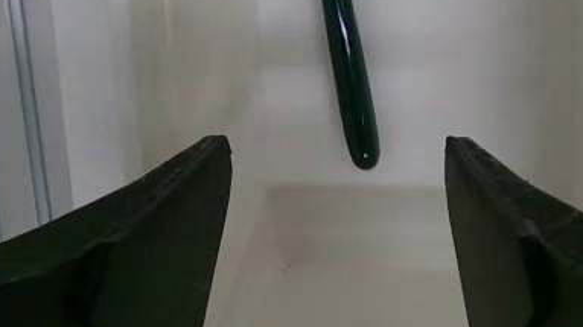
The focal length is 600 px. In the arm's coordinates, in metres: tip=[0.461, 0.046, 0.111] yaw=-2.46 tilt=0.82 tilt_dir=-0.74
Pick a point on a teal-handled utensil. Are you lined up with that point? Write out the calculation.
Teal-handled utensil: pixel (349, 69)
Going straight down, the gripper lands at: (372, 111)
Gap right in the picture ≈ -0.007 m
Gap up in the picture ≈ 0.016 m
Picture right, in the arm's axes = (cos(yaw), sin(yaw)) = (cos(-2.46), sin(-2.46)) = (-0.777, -0.630)
Picture up, in the arm's axes = (-sin(yaw), cos(yaw)) = (0.630, -0.777)
Move = gap right × picture right + gap up × picture up = -0.007 × (-0.777, -0.630) + 0.016 × (0.630, -0.777) = (0.016, -0.008) m
Target = tip + move = (0.461, 0.046) + (0.016, -0.008) = (0.477, 0.038) m
Distance to move = √(0.016² + (-0.008)²) = 0.018 m
Lined up (within 0.02 m)? 0.018 < 0.02, so yes
